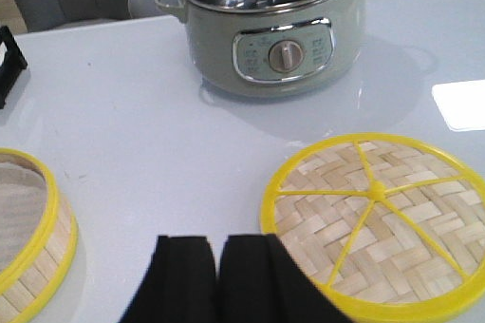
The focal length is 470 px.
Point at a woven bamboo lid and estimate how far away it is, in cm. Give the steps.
Position in the image: (391, 225)
Opposite edges: (312, 145), (471, 304)
Size in pixels = √((471 - 312)² + (304 - 145)²) = 225 px
Physical size ≈ 21.4 cm
Depth = focal length × physical size / size in pixels = 470 × 21.4 / 225 = 44.7 cm
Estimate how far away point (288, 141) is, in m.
0.569
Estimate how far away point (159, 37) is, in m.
0.799
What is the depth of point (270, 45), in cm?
54.2
